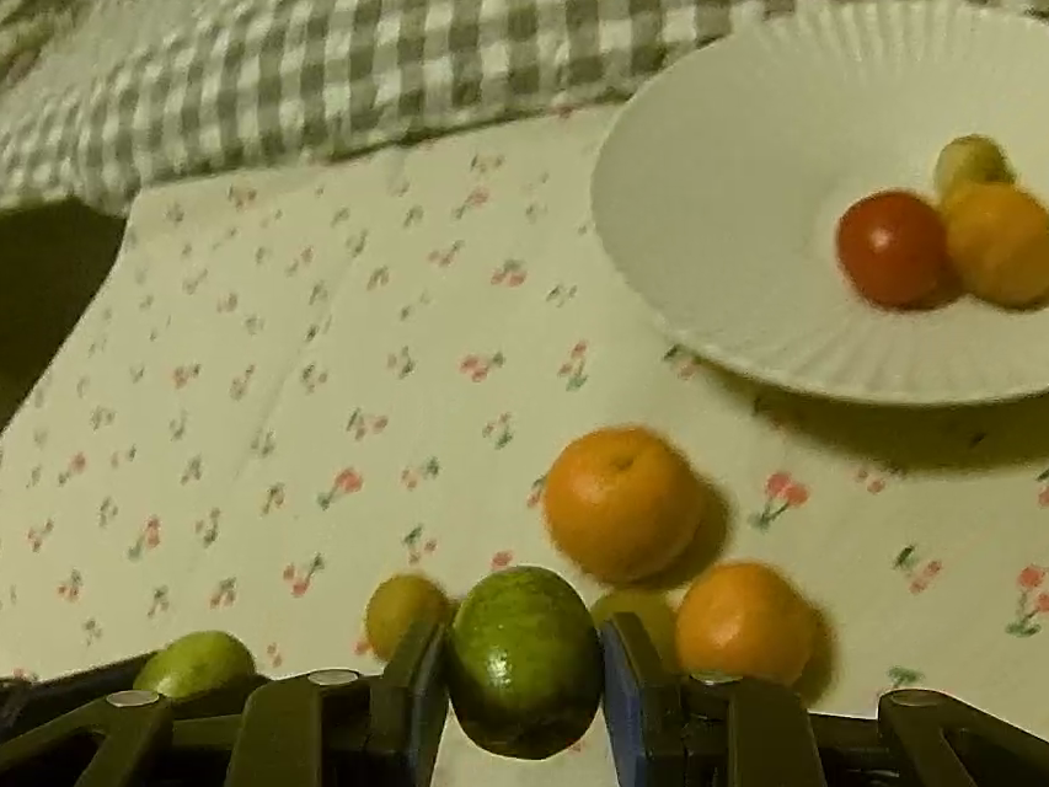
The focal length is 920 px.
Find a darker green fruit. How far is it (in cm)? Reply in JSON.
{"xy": [524, 660], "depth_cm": 12.6}
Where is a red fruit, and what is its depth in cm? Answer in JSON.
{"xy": [893, 249], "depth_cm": 25.1}
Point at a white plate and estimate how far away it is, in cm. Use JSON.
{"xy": [723, 158], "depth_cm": 31.2}
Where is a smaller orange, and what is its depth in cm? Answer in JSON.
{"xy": [744, 622], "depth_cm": 19.6}
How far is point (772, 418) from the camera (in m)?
0.259
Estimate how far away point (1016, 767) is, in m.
0.074
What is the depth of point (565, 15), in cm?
40.0
